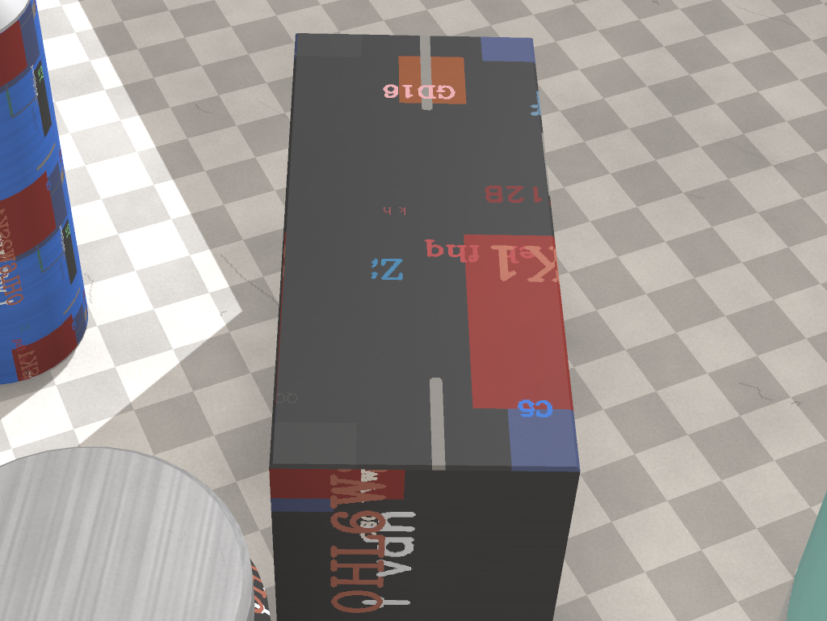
The box @ column 419, row 339 is at a depth of 37.4 centimetres.
Between point column 541, row 449 and point column 255, row 360, the object deeper in the scene is point column 255, row 360.
The distance from the camera to point column 163, row 506 is 33.2 centimetres.
The distance separating the box @ column 419, row 339 and point column 455, row 24 is roughly 27.2 centimetres.
The distance between the lens and point column 407, row 496 is 35.5 centimetres.
Relative to the camera, point column 65, row 12 sits at a depth of 61.5 centimetres.
